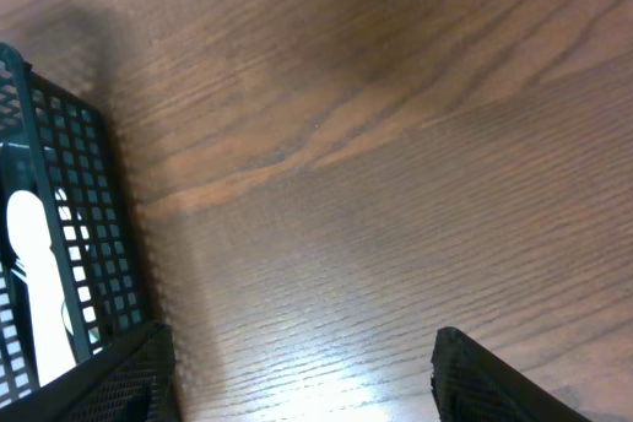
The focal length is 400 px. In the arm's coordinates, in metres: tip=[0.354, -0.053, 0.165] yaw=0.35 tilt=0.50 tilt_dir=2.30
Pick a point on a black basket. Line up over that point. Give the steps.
Black basket: pixel (7, 136)
Where the gripper would land: (353, 269)
Gap right in the image ≈ -0.270 m
Gap up in the image ≈ 0.097 m
Image right, in the arm's axes = (cos(yaw), sin(yaw)) = (cos(0.35), sin(0.35)) = (0.939, 0.343)
Image up, in the arm's axes = (-sin(yaw), cos(yaw)) = (-0.343, 0.939)
Move = gap right · image right + gap up · image up = -0.270 · (0.939, 0.343) + 0.097 · (-0.343, 0.939) = (-0.287, -0.002) m
New position = tip + move = (0.354, -0.053) + (-0.287, -0.002) = (0.067, -0.055) m
Distance to move = √((-0.287)² + (-0.002)²) = 0.287 m
Already lined up (within 0.02 m)? 0.287 ≥ 0.02, so no
